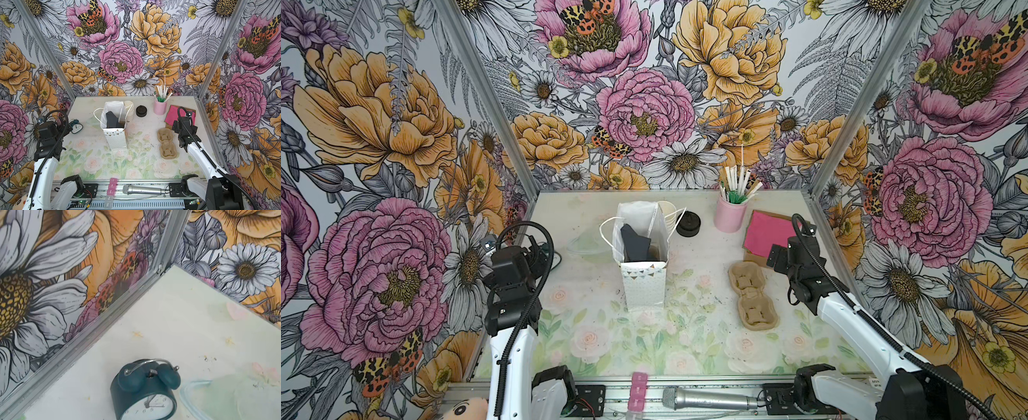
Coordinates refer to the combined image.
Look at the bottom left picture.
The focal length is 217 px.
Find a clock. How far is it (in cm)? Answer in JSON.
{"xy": [144, 393], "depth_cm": 28.1}
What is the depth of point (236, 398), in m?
0.376
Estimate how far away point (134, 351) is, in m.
0.393
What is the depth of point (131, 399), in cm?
28.9
